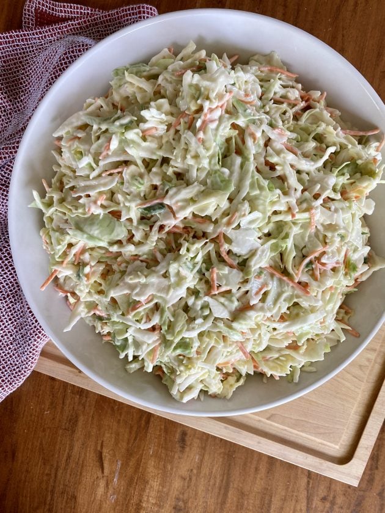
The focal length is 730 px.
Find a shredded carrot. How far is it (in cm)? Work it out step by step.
Pixel: (287, 280)
Edge pixels: (266, 266), (310, 294)
Apparent size = √((310 - 266)² + (294 - 266)²) = 52 px
True size ≈ 4.0 cm
Depth = focal length × true size / apparent size = 730 × 4.0 / 52 = 56.2 cm
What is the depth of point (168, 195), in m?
0.537
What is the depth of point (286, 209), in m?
0.548
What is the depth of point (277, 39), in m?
0.590
